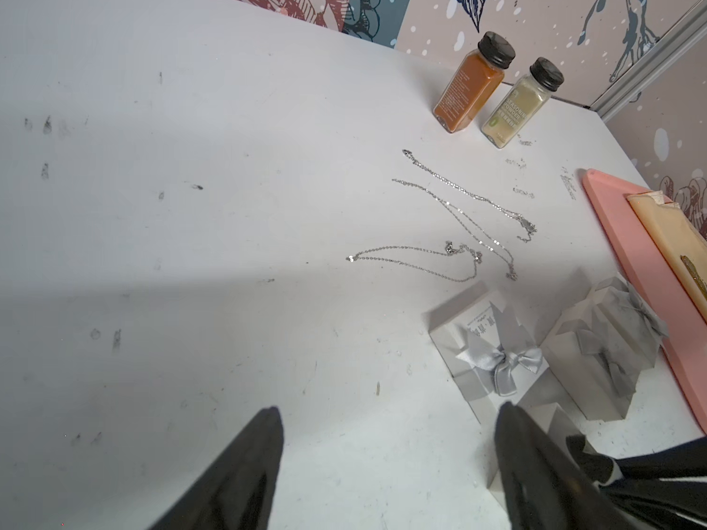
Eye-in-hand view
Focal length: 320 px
Hey, how wide's the bow-topped jewelry box near (489,350)? Report lengths in cm.
Around 7.6 cm
Distance of the bow-topped jewelry box near (489,350) from the lens? Report lengths in cm.
Around 24.4 cm
